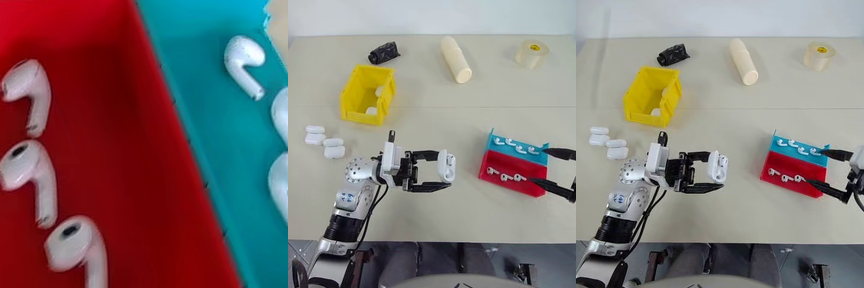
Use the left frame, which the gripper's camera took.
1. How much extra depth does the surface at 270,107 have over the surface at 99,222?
47 millimeters
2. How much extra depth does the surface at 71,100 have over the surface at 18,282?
46 millimeters
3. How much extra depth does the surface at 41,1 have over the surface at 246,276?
44 millimeters
